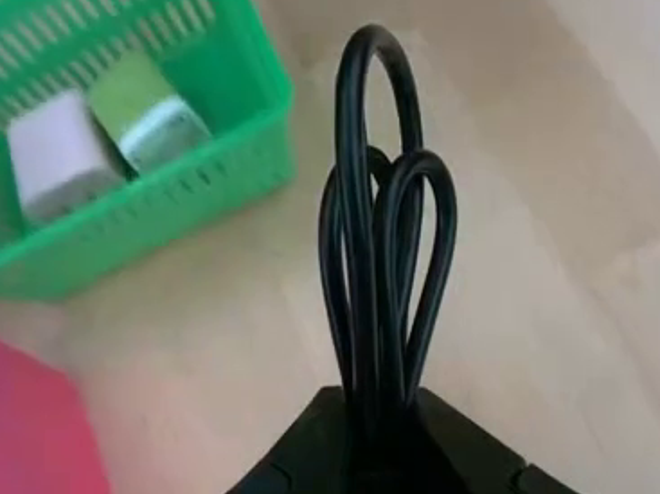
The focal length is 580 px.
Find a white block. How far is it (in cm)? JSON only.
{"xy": [60, 157], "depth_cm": 23.4}
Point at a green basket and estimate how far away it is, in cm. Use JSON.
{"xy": [29, 49], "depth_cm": 24.6}
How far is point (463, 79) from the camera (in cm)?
22.9
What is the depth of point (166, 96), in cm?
22.4
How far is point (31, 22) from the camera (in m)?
0.237
